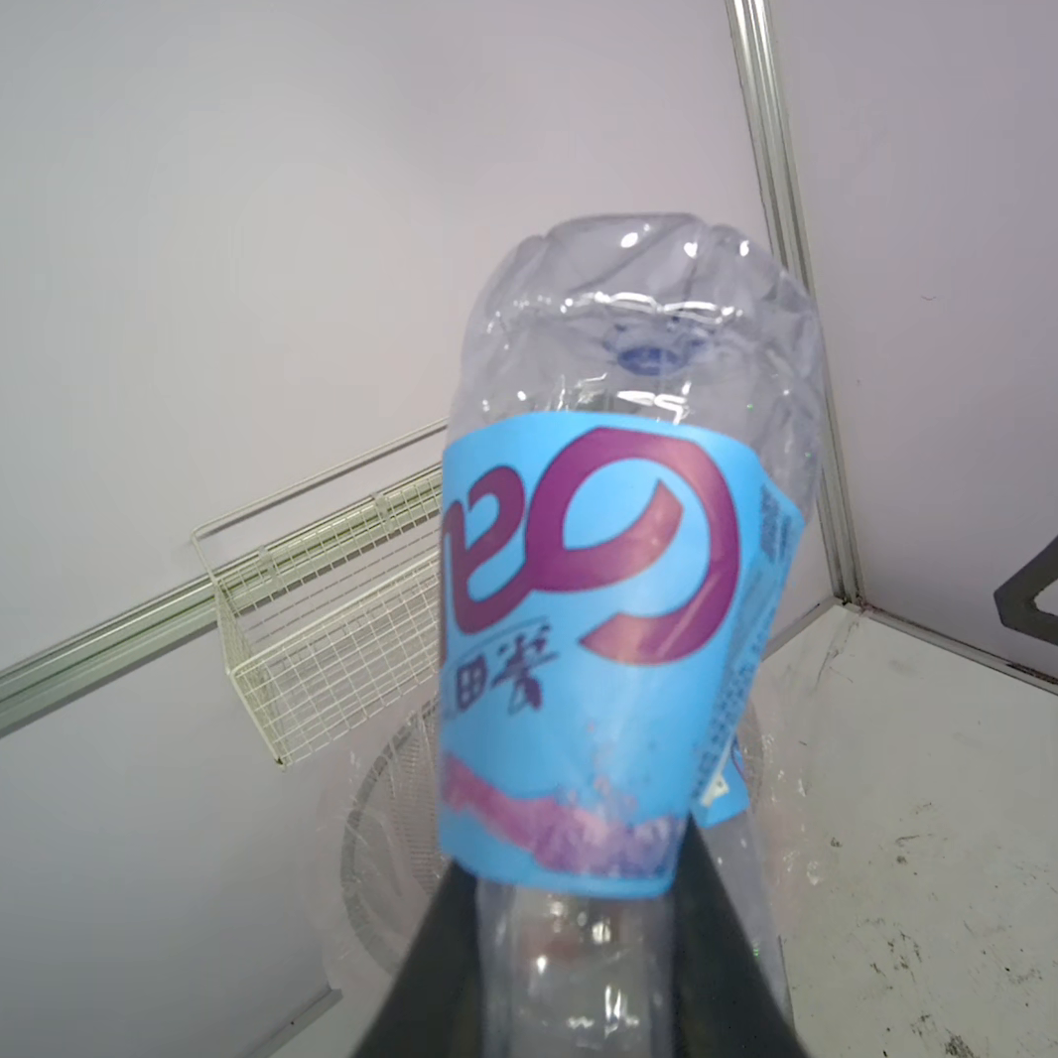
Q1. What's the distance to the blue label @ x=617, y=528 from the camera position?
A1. Depth: 8 cm.

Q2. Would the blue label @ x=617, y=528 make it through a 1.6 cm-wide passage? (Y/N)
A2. N

